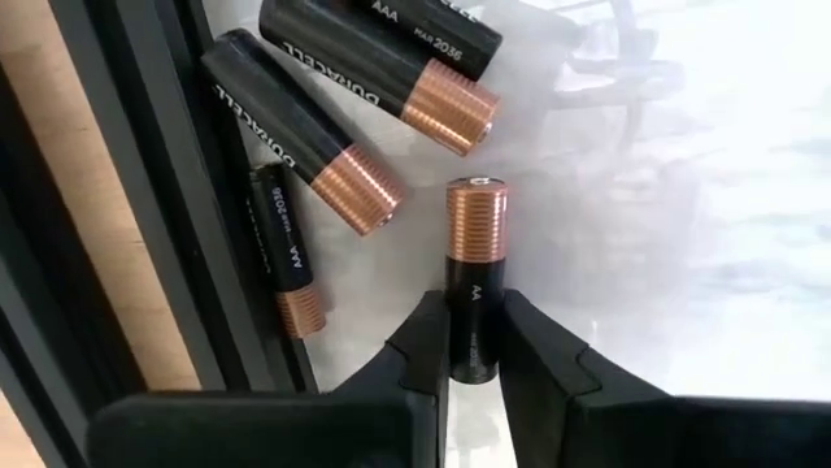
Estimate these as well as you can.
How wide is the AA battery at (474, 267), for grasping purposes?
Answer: Close to 1.3 centimeters.
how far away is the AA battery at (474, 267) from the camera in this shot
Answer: Somewhere near 9.0 centimeters.
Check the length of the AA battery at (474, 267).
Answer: 4.7 centimeters end to end.
